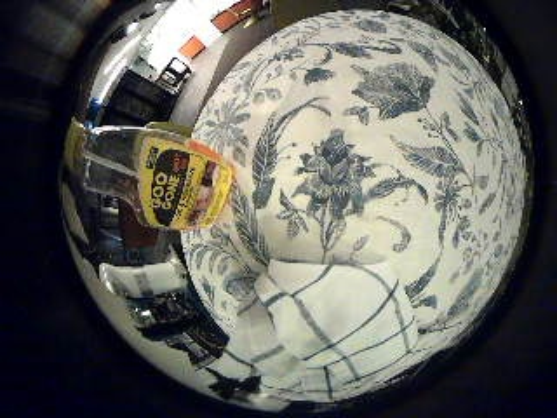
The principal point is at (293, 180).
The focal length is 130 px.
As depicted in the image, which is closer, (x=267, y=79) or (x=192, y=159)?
(x=192, y=159)

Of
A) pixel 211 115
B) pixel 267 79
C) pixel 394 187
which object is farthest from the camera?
pixel 211 115

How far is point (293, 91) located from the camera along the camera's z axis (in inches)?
5.79

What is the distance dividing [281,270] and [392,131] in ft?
0.529

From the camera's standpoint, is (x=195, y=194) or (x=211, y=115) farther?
(x=211, y=115)

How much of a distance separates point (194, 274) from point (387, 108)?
0.374 metres

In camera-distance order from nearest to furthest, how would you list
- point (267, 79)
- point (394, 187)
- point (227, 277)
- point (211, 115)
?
point (394, 187)
point (227, 277)
point (267, 79)
point (211, 115)

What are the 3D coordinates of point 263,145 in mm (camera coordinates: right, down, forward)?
(-37, -34, 147)

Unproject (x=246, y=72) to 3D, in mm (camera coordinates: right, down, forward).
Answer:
(-89, -184, 188)

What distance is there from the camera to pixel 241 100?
0.176 m

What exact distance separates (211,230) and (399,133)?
25.4 centimetres

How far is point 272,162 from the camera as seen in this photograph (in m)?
0.140

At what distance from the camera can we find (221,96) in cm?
19.7

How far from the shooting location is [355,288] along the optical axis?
0.065m

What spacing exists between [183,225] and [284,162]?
136 millimetres

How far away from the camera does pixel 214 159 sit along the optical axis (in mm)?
127

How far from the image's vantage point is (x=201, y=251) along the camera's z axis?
0.513ft

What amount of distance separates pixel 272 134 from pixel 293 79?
85 millimetres

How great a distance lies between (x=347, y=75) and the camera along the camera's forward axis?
129mm

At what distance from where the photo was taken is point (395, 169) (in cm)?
10.0

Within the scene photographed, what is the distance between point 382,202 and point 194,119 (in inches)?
95.87

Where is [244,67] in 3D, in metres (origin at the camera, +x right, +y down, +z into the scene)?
(-0.098, -0.206, 0.196)

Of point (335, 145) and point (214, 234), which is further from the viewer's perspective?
point (214, 234)
